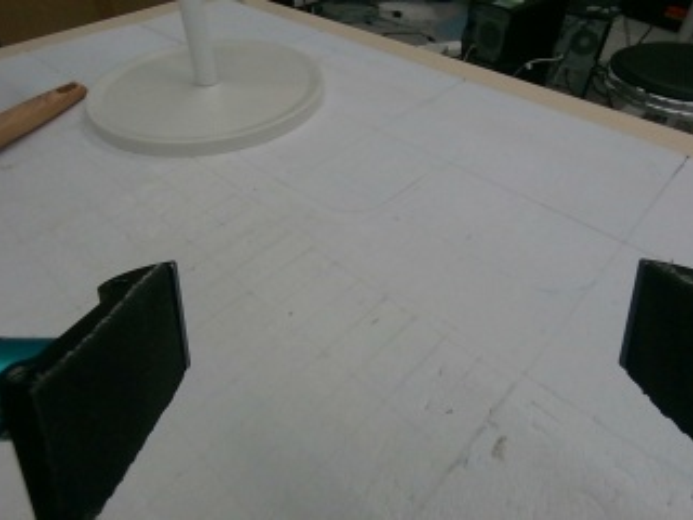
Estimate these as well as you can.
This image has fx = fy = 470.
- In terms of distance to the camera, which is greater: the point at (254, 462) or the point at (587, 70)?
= point at (587, 70)
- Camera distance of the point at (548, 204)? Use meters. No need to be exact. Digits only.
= 0.31
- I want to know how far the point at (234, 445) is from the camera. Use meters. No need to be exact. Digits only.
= 0.20
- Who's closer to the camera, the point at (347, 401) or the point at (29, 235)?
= point at (347, 401)
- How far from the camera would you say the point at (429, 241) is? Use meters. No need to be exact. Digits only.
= 0.28
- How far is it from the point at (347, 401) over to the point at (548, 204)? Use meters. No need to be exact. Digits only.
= 0.19
